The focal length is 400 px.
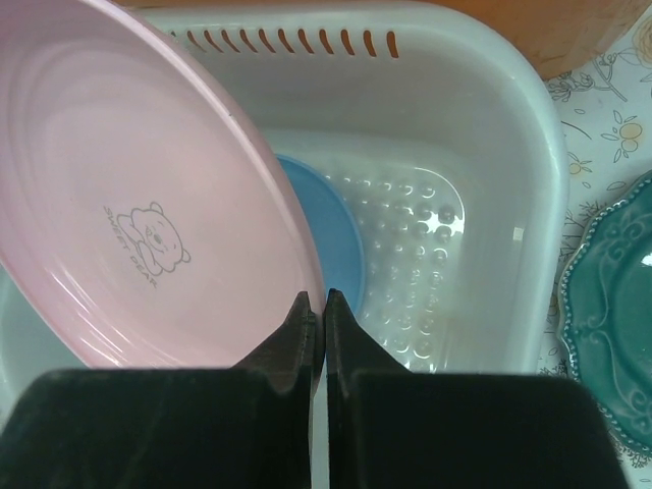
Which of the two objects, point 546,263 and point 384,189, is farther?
point 384,189

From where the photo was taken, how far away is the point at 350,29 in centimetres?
19.2

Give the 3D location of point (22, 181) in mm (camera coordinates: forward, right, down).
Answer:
(193, -148, -33)

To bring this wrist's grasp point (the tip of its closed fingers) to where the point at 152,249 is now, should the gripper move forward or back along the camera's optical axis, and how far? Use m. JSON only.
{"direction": "forward", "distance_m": 0.035}

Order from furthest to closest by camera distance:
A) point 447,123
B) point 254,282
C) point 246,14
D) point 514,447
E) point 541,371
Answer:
1. point 541,371
2. point 447,123
3. point 246,14
4. point 254,282
5. point 514,447

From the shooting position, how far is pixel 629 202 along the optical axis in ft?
0.838

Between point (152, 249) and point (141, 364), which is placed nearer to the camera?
point (152, 249)

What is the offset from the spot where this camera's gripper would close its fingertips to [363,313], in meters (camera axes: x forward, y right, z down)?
(0.186, 0.032, 0.035)

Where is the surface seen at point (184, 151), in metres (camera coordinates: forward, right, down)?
(0.145, -0.052, -0.036)

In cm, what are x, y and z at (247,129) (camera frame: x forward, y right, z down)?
(10.5, -2.1, -3.1)

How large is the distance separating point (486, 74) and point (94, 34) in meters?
0.153

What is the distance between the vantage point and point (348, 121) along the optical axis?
12.38 inches

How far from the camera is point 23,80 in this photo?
6.16 inches

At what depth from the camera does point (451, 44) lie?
6.98 inches

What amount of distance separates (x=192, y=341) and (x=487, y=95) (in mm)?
182

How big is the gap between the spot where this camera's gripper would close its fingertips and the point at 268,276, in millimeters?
22

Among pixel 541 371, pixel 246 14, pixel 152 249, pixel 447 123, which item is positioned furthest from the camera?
pixel 541 371

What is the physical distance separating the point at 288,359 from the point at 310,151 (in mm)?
292

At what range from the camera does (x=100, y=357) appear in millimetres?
219

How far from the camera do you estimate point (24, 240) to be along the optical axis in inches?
8.21

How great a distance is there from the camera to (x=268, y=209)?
13.1 cm

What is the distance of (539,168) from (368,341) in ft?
0.396

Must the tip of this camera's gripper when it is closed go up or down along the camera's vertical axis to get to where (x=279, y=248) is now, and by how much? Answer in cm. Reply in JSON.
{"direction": "up", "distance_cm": 1.9}

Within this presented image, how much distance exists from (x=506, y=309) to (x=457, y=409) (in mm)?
168

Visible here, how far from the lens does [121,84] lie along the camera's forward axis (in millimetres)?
142

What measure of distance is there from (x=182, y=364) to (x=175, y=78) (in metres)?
0.139

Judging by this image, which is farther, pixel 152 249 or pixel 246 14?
pixel 246 14
